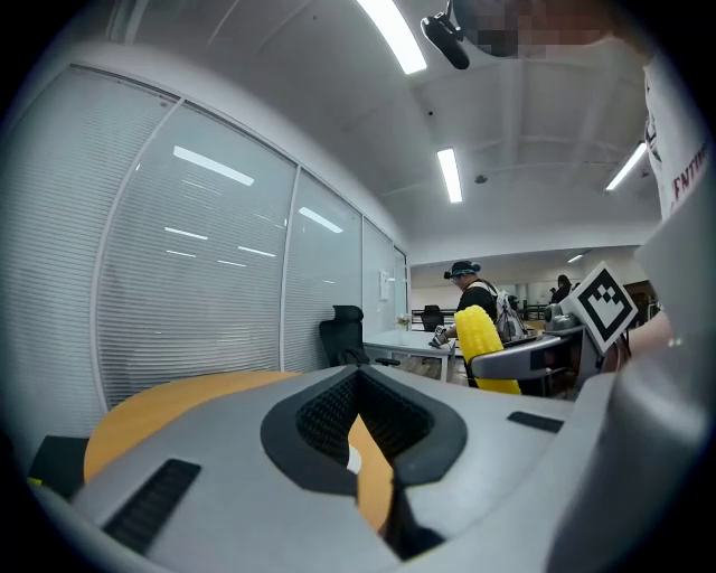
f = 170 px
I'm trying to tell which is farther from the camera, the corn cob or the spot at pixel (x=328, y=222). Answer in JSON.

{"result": "spot at pixel (x=328, y=222)"}

